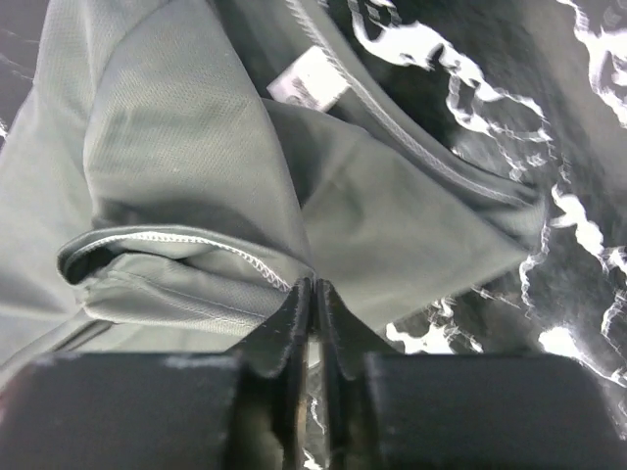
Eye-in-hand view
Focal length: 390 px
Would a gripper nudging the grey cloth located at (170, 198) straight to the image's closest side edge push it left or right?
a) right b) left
b
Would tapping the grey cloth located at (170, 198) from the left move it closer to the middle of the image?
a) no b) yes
b
